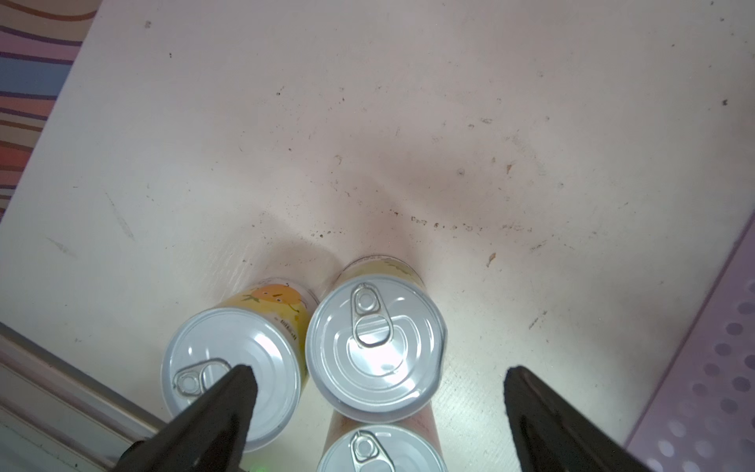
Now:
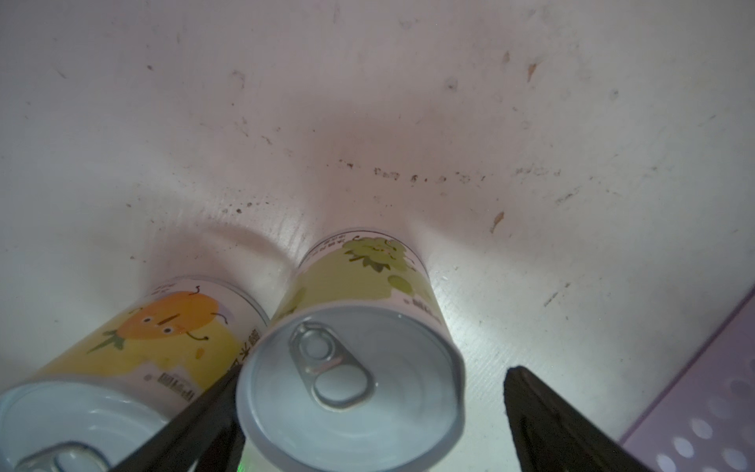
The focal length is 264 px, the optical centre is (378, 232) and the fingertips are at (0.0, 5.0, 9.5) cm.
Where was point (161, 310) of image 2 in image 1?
[271, 290]
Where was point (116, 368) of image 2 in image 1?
[259, 310]
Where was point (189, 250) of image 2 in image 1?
[283, 259]
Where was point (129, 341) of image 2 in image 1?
[261, 300]
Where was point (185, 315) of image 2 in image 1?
[285, 295]
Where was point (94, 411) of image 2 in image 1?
[248, 333]
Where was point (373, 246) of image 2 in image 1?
[399, 264]
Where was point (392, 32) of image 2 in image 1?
[427, 142]
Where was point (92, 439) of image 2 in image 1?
[231, 357]
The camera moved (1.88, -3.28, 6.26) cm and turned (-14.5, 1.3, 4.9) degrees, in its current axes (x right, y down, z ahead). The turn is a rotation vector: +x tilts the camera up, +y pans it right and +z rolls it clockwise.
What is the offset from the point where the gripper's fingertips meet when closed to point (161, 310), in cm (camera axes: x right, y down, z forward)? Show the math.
Match in image 1: (271, 290)
Lens distortion: small
Without the rotation = (271, 290) rotated by (14.5, -1.3, -4.9) degrees = (269, 232)
Shift in x = 269 - 161 = 108 px
Pixels from centre = 269 - 378 = -109 px
Depth = (focal length * move right - pixels from centre * move ahead) / shift = (264 * 1.88 - (-109) * 6.26) / 108 = (496.32 - (-682.34)) / 108 = 1178.66 / 108 = 10.9 cm
Right of the camera = (x - centre x) * depth / focal length = (161 - 378) * 10.9 / 264 = -9.0 cm
Down from the camera = (y - centre y) * depth / focal length = (310 - 232) * 10.9 / 264 = 3.2 cm
From the fingertips = (right, down, depth) - fingertips = (-9.0, 3.2, 10.9) - (0.0, 5.0, 9.5) = (-9.0, -1.8, 1.4) cm
Between the fingers? no
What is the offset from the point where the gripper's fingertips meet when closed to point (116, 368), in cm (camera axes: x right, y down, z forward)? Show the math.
Match in image 1: (259, 310)
Lens distortion: small
Without the rotation = (259, 310) rotated by (14.5, -1.3, -4.9) degrees = (261, 251)
Shift in x = 261 - 116 = 145 px
Pixels from centre = 261 - 378 = -117 px
Depth = (focal length * move right - pixels from centre * move ahead) / shift = (264 * 1.88 - (-117) * 6.26) / 145 = (496.32 - (-732.42)) / 145 = 1228.74 / 145 = 8.5 cm
Right of the camera ~ -8.4 cm
Down from the camera ~ 4.1 cm
From the fingertips = (right, down, depth) - fingertips = (-8.4, 4.1, 8.5) - (0.0, 5.0, 9.5) = (-8.4, -0.9, -1.0) cm
Between the fingers? no
